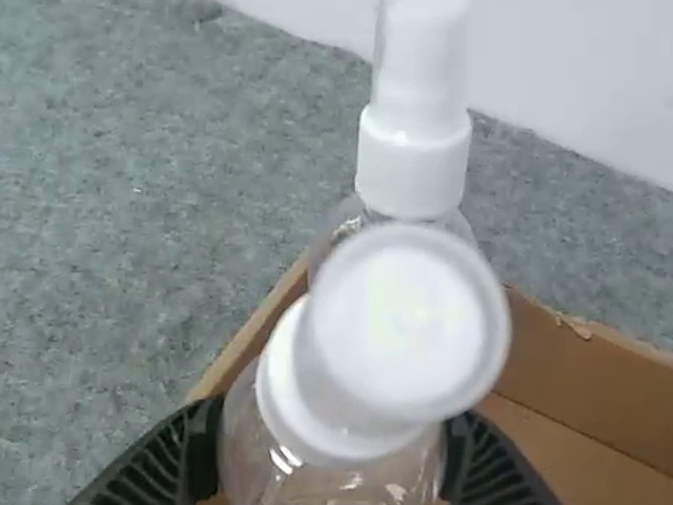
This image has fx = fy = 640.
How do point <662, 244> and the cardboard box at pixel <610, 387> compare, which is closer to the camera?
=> cardboard box at pixel <610, 387>
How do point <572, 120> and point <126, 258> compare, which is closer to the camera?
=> point <126, 258>
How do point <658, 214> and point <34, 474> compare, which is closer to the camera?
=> point <34, 474>
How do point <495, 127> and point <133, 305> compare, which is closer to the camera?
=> point <133, 305>
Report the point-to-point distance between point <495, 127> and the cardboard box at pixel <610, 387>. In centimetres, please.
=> 16.3
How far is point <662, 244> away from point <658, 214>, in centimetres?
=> 1.7
